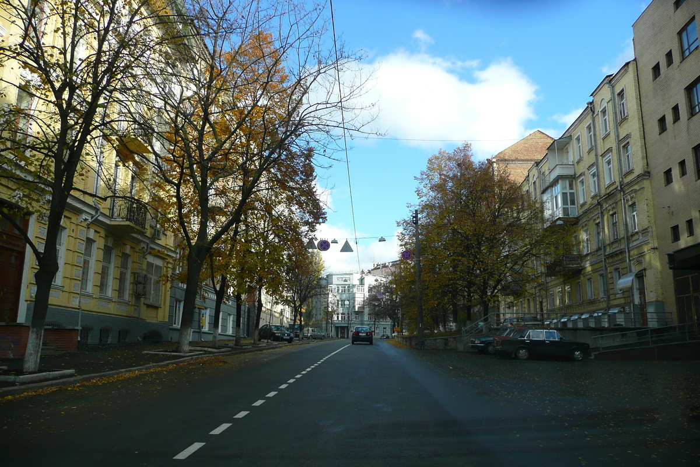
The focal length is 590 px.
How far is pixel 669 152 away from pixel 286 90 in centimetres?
2085

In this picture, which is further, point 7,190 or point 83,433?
point 7,190

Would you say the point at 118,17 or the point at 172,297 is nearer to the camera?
the point at 118,17

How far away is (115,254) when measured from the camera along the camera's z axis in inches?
1138

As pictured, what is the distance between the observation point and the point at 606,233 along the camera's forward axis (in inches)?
1487

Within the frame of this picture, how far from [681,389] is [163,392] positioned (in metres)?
11.8

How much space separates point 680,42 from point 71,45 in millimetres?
29145

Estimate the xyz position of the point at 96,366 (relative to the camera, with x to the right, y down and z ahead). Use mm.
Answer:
(-6937, 3648, 16266)

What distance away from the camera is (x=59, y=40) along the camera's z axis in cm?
2297

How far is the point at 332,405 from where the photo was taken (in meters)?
10.6

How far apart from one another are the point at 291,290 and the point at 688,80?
3320 centimetres

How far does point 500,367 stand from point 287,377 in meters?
9.26

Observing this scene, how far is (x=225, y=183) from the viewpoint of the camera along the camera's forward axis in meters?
31.2

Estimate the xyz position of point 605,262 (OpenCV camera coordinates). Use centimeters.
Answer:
(1603, 181, 3725)

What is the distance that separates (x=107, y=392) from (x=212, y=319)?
36.5 meters

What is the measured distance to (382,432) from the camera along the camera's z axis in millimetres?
8062

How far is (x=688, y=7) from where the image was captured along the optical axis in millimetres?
29609

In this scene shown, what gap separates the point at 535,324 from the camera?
3697 centimetres

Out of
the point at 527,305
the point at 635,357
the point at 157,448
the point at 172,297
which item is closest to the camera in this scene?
the point at 157,448

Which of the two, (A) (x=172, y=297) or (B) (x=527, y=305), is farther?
(B) (x=527, y=305)

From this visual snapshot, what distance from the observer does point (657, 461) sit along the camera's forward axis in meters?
6.49

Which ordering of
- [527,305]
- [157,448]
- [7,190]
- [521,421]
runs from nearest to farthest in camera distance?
1. [157,448]
2. [521,421]
3. [7,190]
4. [527,305]

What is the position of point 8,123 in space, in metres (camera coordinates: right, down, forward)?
(-7.78, -2.50, 13.53)
